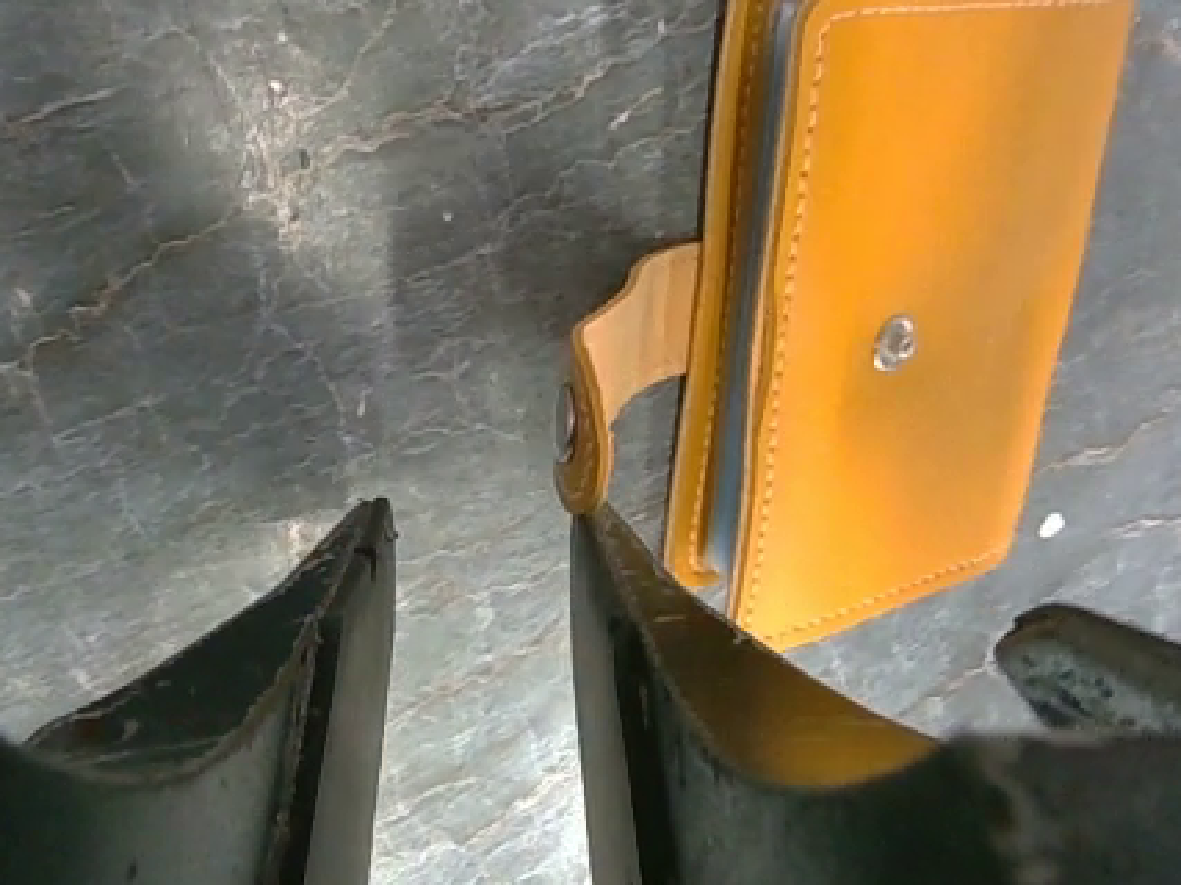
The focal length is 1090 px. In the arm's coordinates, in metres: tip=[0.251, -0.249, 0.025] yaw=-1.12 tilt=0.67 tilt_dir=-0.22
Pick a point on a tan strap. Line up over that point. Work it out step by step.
Tan strap: at (626, 347)
Where the gripper would land: (430, 488)
Offset right in the image: about 0.030 m
Offset up in the image: about 0.019 m
Image right, in the arm's axes = (cos(yaw), sin(yaw)) = (cos(-1.12), sin(-1.12)) = (0.436, -0.900)
Image up, in the arm's axes = (-sin(yaw), cos(yaw)) = (0.900, 0.436)
Move = offset right * image right + offset up * image up = 0.030 * (0.436, -0.900) + 0.019 * (0.900, 0.436) = (0.030, -0.019) m
Target = tip + move = (0.251, -0.249) + (0.030, -0.019) = (0.281, -0.268) m
Distance to move = sqrt(0.030^2 + (-0.019)^2) = 0.036 m
Lined up before moving (within 0.02 m)? 0.036 >= 0.02, so no
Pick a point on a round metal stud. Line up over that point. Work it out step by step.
Round metal stud: at (897, 344)
Where the gripper would land: (430, 488)
Offset right in the image: about 0.070 m
Offset up in the image: about 0.018 m
Image right, in the arm's axes = (cos(yaw), sin(yaw)) = (cos(-1.12), sin(-1.12)) = (0.436, -0.900)
Image up, in the arm's axes = (-sin(yaw), cos(yaw)) = (0.900, 0.436)
Move = offset right * image right + offset up * image up = 0.070 * (0.436, -0.900) + 0.018 * (0.900, 0.436) = (0.047, -0.055) m
Target = tip + move = (0.251, -0.249) + (0.047, -0.055) = (0.298, -0.304) m
Distance to move = sqrt(0.047^2 + (-0.055)^2) = 0.072 m
Lined up before moving (within 0.02 m)? 0.072 >= 0.02, so no
